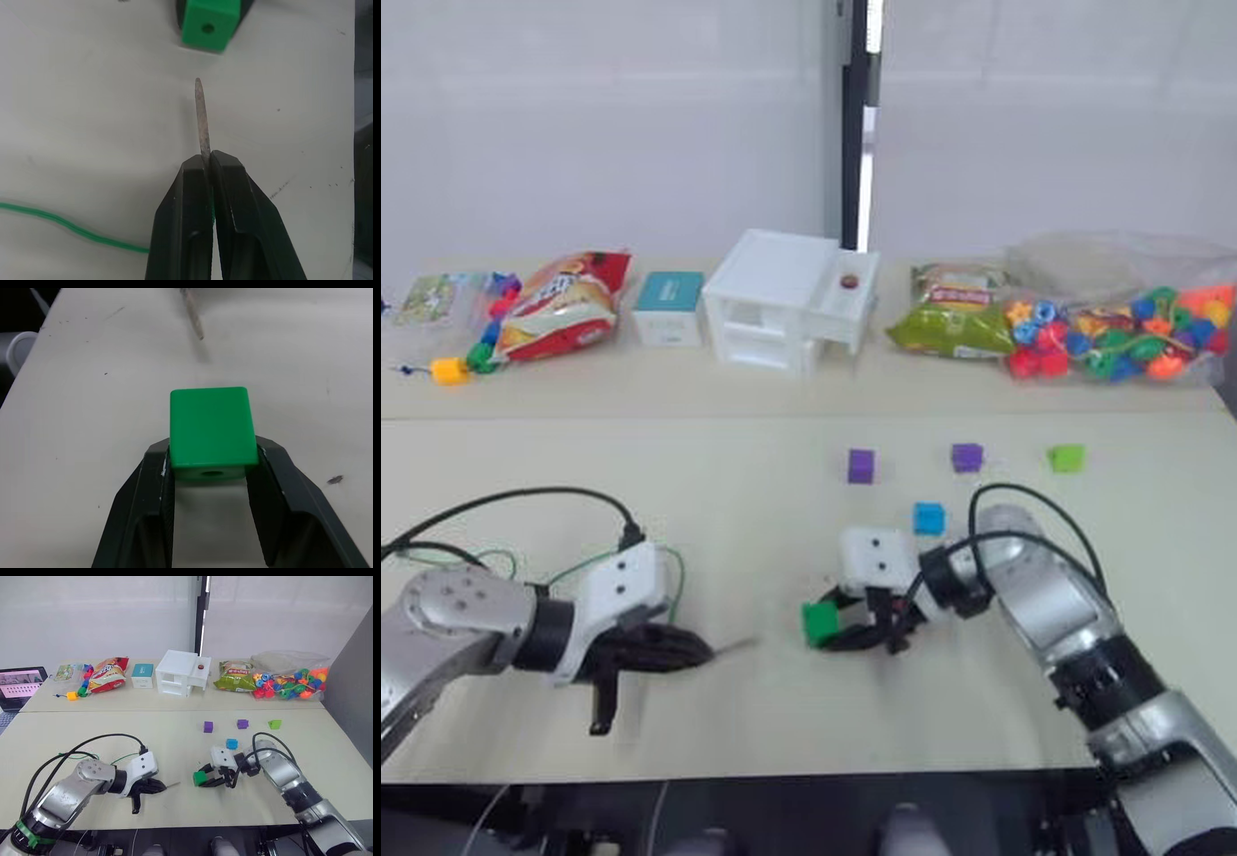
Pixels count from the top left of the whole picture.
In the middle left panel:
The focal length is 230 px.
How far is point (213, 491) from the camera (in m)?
0.093
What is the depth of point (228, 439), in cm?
7.4
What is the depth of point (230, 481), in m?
0.094
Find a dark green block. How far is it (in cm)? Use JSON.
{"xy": [212, 432], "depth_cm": 7.5}
